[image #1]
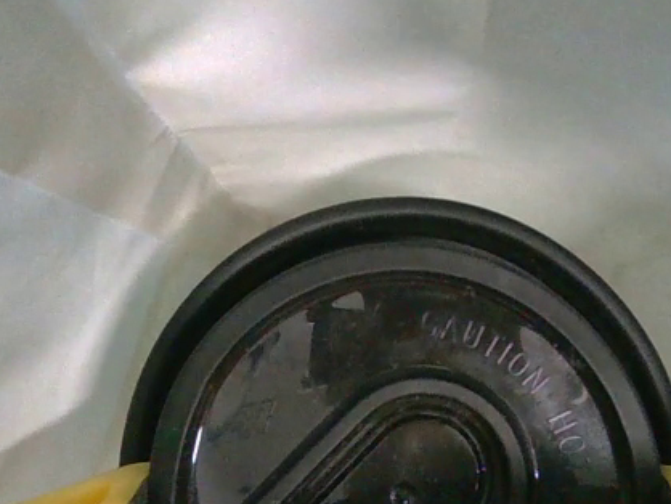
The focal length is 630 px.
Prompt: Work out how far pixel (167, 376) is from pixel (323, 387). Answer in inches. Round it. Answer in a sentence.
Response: The vector from pixel (167, 376) to pixel (323, 387) has a length of 1 in.

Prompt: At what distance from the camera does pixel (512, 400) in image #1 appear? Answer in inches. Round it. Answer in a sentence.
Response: Pixel (512, 400) in image #1 lies at roughly 3 in from the camera.

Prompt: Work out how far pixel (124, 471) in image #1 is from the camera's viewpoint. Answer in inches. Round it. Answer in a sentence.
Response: Along the camera's viewing axis, pixel (124, 471) in image #1 is 3 in out.

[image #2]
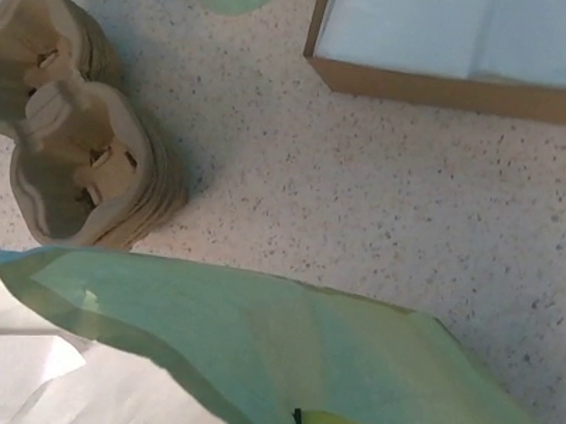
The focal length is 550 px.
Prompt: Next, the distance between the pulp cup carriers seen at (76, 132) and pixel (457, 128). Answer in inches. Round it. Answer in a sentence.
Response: The segment joining the pulp cup carriers seen at (76, 132) and pixel (457, 128) has a length of 10 in.

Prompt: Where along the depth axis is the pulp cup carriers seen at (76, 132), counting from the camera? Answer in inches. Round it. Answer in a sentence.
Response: The pulp cup carriers seen at (76, 132) appear at a camera distance of 16 in.

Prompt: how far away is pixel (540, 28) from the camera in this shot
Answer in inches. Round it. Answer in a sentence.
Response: Seen from the camera, pixel (540, 28) lies at a depth of 12 in.

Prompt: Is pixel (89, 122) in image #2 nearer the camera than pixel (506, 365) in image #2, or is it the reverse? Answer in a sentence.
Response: Of pixel (89, 122) in image #2 and pixel (506, 365) in image #2, the camera is closer to pixel (506, 365) in image #2.

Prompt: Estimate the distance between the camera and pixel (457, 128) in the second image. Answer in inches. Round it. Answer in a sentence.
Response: Pixel (457, 128) in the second image is at a depth of 14 in.

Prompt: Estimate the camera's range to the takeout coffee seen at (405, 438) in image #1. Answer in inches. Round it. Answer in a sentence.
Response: The takeout coffee seen at (405, 438) in image #1 is at a depth of 3 in.

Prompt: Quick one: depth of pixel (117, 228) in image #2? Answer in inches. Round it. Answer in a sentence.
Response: The range from the camera to pixel (117, 228) in image #2 is 14 in.

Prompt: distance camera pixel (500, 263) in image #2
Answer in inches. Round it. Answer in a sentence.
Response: From where the picture was taken, pixel (500, 263) in image #2 is about 13 in away.

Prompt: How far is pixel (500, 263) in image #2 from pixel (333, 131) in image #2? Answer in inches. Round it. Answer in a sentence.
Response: The real-world distance between pixel (500, 263) in image #2 and pixel (333, 131) in image #2 is approximately 6 in.

